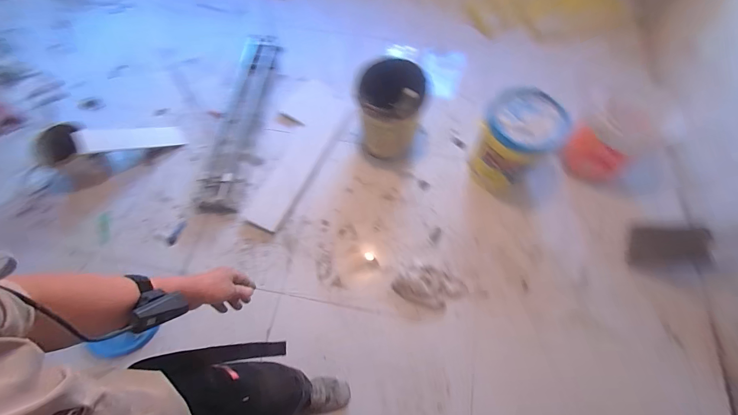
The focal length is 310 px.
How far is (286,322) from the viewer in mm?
1190

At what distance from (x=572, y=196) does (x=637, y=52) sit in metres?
1.140

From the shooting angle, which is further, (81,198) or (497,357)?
(81,198)

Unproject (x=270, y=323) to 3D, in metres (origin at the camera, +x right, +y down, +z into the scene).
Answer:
(-0.371, 0.436, 1.184)

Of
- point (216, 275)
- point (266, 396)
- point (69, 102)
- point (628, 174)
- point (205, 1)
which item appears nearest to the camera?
point (216, 275)

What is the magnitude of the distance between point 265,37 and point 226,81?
30.1 cm

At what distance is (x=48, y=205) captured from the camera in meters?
1.296

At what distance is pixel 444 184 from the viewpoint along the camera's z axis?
137.4cm

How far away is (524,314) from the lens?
117.8cm

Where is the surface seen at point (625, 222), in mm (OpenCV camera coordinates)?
(970, 56, 1190)

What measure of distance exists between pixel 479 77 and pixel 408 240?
143.7 cm

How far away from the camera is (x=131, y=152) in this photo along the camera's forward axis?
137.1 centimetres

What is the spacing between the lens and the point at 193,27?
65.96 inches

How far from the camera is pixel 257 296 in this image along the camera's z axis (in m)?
1.214

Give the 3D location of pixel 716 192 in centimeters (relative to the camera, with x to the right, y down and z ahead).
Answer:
(114.2, -4.9, 103.4)

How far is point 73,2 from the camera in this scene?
5.384ft

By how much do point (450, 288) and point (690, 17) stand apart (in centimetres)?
184.3

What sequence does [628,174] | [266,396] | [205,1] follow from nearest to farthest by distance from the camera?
[266,396] < [628,174] < [205,1]

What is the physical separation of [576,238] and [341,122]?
1.123m

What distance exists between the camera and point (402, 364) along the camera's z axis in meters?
1.128

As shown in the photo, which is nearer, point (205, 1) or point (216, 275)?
point (216, 275)

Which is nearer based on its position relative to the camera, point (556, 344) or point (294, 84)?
point (556, 344)

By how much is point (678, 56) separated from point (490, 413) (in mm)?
1943
